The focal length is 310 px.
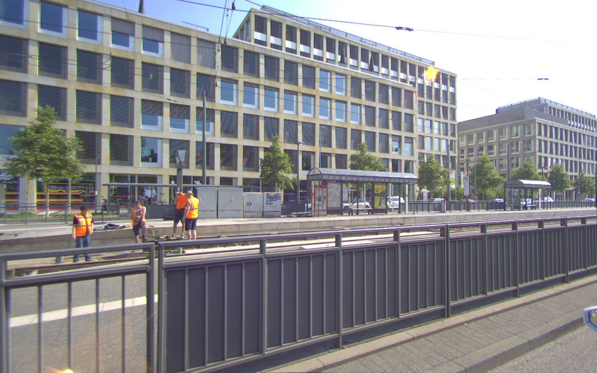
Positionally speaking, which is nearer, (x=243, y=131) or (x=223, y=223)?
(x=223, y=223)

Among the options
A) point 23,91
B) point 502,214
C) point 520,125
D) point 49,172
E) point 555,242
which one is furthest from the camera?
point 520,125

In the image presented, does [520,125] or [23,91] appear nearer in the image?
[23,91]

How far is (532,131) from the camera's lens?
71.4m

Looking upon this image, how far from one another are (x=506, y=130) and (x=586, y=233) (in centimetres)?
8603

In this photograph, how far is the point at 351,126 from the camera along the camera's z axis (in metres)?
45.0

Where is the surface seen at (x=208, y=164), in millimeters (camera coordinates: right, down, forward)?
(-10476, -2632, 34745)

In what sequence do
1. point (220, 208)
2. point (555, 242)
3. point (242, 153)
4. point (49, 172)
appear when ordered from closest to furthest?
point (555, 242), point (220, 208), point (49, 172), point (242, 153)

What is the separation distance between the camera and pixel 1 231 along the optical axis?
10005 millimetres

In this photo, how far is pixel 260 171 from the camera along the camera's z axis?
3101 centimetres

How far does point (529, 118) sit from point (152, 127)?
3160 inches

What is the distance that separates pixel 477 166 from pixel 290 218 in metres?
45.8

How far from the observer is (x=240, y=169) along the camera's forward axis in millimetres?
36259

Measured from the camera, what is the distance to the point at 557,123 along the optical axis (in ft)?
254

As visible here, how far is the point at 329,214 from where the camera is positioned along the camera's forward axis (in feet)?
57.3

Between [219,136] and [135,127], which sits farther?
[219,136]

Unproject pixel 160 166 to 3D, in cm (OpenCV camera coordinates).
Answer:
(-1468, -229, 3202)

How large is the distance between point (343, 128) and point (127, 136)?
27.4m

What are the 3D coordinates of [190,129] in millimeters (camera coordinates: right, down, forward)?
(-12115, -6299, 33618)

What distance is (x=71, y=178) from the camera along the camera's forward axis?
78.7 ft

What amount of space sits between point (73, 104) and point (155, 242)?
2714 centimetres

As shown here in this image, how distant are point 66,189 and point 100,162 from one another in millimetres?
3730

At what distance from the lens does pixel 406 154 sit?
165ft
